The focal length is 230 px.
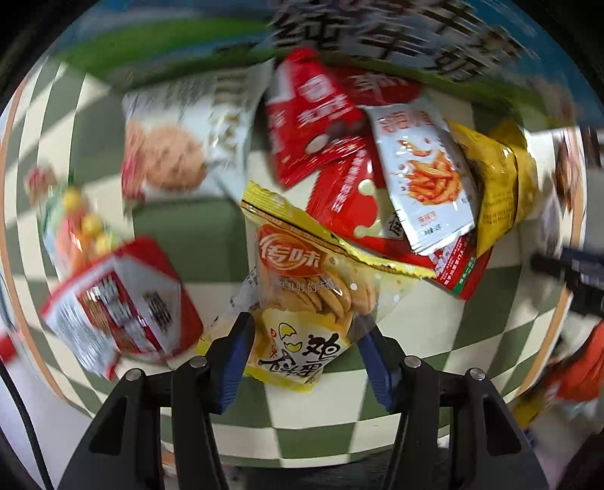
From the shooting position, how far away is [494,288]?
7.63 inches

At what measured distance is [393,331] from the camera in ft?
0.63

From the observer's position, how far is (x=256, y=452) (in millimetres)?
232

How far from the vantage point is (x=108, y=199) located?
0.14 m

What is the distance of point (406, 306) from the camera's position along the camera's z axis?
0.610 feet

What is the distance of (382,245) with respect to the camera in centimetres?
16.2

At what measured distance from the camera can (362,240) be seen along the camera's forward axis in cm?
16.1
